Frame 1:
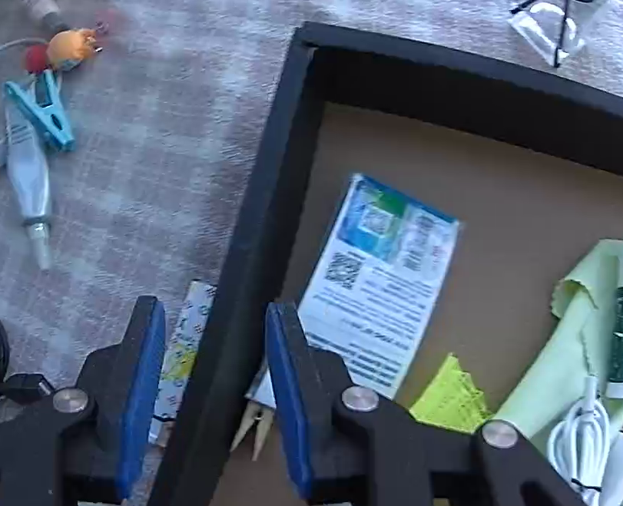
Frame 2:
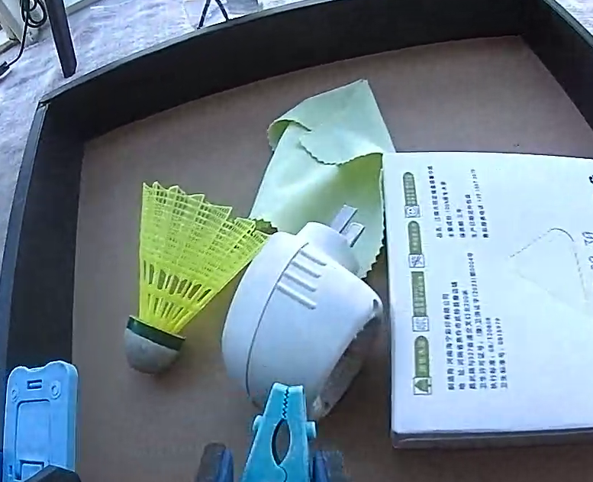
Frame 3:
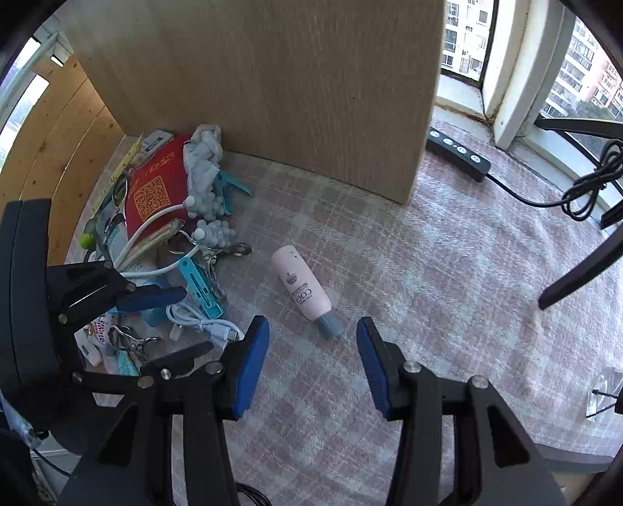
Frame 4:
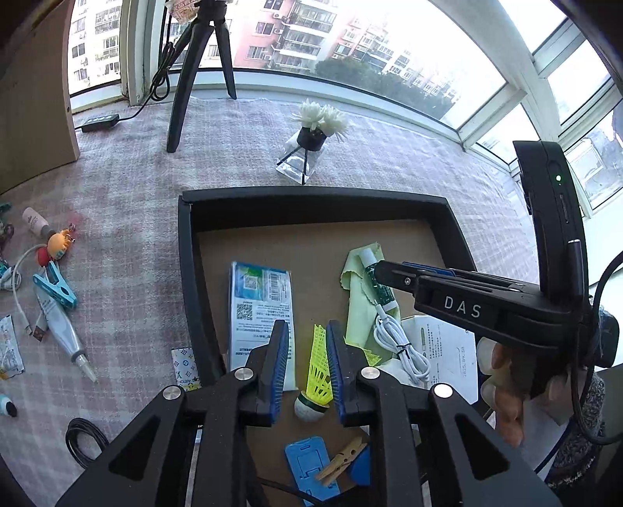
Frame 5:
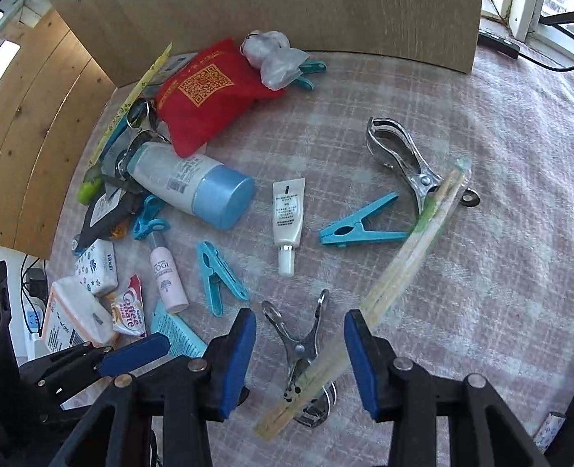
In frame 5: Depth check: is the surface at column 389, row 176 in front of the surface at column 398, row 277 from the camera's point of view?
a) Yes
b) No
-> b
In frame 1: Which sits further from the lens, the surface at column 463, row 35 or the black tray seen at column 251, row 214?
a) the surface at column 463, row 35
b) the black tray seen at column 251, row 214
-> a
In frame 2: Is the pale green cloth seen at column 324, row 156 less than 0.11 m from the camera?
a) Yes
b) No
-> b
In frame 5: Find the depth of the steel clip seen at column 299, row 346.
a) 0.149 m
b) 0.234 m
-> a
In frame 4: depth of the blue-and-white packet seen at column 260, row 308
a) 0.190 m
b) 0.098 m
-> a
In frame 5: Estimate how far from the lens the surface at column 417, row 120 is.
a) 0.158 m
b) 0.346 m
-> a
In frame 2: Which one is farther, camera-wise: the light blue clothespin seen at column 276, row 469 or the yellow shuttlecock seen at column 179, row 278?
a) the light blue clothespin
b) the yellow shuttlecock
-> b
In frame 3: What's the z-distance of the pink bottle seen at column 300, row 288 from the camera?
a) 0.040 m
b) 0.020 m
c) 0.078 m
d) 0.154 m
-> d
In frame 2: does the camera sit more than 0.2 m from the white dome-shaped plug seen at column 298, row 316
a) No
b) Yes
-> a
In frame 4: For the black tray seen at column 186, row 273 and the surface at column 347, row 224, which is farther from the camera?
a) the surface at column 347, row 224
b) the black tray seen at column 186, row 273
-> a
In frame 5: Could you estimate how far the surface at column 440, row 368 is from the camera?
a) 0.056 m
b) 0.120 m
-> b
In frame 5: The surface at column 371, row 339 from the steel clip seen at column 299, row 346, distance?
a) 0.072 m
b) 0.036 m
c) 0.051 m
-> a
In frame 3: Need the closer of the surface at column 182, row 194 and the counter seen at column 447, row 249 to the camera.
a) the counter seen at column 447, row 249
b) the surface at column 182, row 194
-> a
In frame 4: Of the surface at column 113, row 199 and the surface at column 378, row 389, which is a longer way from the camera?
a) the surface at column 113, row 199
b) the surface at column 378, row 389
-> a
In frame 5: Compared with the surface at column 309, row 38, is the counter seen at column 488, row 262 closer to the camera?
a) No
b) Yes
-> b
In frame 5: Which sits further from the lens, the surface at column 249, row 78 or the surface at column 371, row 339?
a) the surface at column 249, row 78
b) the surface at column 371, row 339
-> a
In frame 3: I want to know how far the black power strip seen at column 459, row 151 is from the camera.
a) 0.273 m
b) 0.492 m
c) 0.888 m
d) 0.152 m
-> d
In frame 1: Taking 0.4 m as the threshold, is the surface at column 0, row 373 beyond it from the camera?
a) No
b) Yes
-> a
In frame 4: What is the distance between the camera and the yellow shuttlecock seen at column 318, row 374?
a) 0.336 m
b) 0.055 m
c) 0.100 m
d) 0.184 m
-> d
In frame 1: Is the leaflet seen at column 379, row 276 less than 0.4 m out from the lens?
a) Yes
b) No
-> a
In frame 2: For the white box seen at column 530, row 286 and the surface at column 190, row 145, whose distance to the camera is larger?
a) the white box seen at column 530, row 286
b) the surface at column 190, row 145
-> b
